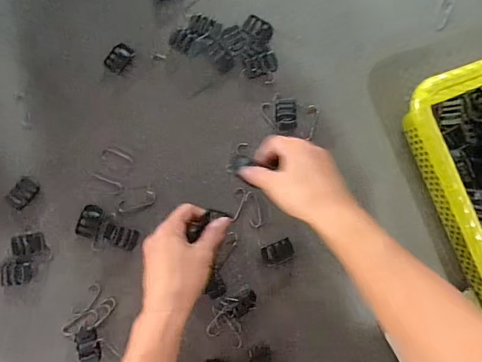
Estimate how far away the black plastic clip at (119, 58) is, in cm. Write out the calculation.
Edge pixels: (129, 46), (109, 71)
Actual size ≈ 4.0 cm
Apparent size = sqrt((129 - 109)^2 + (71 - 46)^2) = 32 px
Focal length ≈ 380 px
Depth = focal length * actual size / apparent size = 380 * 4.0 / 32 = 47.5 cm
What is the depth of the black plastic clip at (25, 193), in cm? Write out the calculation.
Edge pixels: (34, 180), (11, 206)
Actual size ≈ 4.1 cm
Apparent size = sqrt((34 - 11)^2 + (206 - 180)^2) = 35 px
Depth = focal length * actual size / apparent size = 380 * 4.1 / 35 = 44.5 cm
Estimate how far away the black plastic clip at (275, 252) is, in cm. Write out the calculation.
Edge pixels: (261, 259), (293, 246)
Actual size ≈ 4.0 cm
Apparent size = sqrt((293 - 261)^2 + (259 - 246)^2) = 35 px
Depth = focal length * actual size / apparent size = 380 * 4.0 / 35 = 43.4 cm
